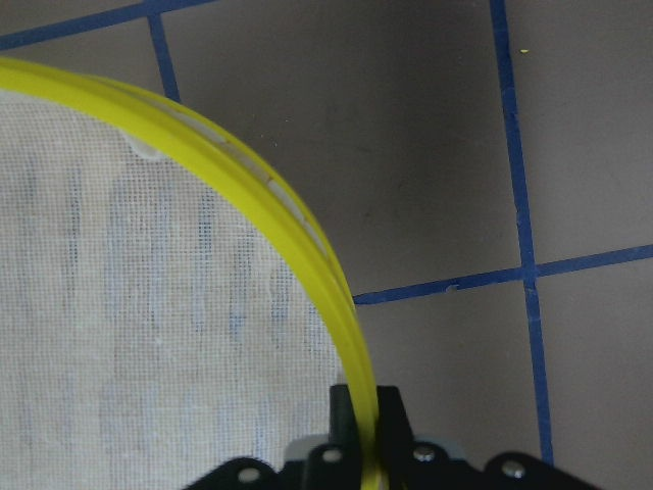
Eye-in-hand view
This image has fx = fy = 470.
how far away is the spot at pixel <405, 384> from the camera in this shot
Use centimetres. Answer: 38.6 cm
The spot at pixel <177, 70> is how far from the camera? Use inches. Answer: 13.4 in
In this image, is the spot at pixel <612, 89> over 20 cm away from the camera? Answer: yes
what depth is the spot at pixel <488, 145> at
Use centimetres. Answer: 34.5 cm
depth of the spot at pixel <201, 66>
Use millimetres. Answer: 339 mm
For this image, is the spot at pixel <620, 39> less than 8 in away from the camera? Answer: no
